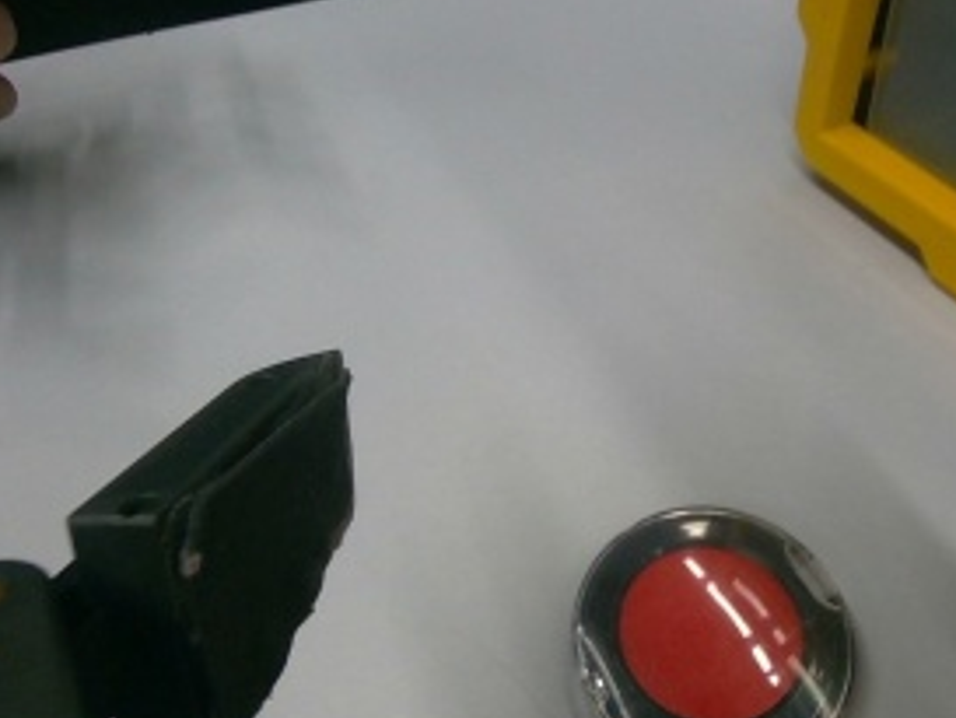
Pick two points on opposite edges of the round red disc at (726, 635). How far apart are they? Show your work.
True size ≈ 3.9 cm
Edges: (621, 635), (800, 635)
Apparent size = 800 - 621 = 179 px
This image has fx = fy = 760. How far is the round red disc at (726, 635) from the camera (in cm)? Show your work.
Depth = focal length * true size / apparent size = 760 * 3.9 / 179 = 16.6 cm
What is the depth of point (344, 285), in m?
0.261
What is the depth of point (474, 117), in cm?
34.0
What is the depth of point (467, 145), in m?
0.323
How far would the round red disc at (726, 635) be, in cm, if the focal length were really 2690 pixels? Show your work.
Depth = focal length * true size / apparent size = 2690 * 3.9 / 179 = 58.6 cm
